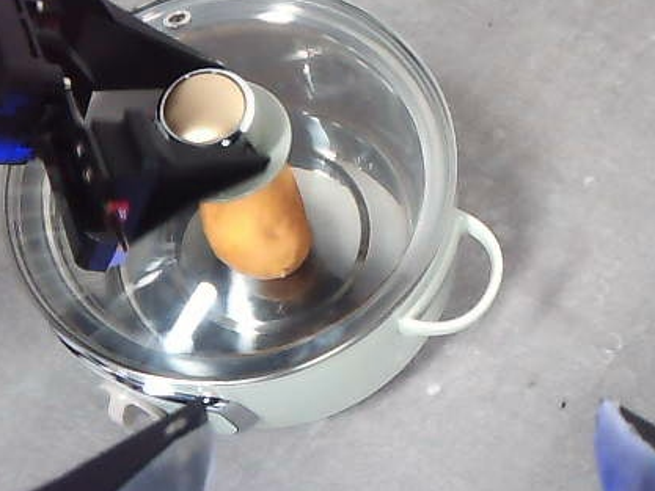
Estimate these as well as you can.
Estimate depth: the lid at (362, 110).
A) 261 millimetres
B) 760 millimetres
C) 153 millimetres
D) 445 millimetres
D
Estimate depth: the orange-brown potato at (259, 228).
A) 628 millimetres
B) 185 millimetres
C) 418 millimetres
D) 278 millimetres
C
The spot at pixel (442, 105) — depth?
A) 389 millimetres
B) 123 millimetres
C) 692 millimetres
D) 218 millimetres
A
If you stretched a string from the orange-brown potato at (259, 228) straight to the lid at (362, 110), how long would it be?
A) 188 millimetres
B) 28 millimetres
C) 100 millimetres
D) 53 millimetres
C
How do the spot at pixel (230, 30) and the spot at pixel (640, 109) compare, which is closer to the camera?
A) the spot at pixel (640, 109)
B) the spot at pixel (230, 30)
B
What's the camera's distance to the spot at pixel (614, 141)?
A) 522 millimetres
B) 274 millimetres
A
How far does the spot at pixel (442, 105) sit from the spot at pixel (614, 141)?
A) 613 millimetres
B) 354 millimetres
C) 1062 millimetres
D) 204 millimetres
D
